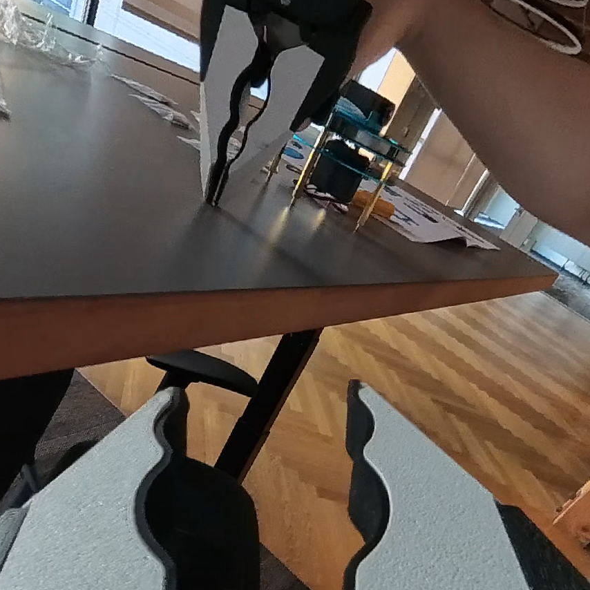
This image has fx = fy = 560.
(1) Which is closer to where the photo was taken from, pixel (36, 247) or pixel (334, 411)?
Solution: pixel (36, 247)
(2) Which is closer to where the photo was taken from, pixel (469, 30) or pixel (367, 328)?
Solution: pixel (469, 30)
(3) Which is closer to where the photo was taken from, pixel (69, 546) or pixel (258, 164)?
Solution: pixel (69, 546)
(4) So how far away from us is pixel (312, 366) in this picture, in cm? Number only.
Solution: 319.0
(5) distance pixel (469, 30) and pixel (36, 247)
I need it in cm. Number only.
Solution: 32.7
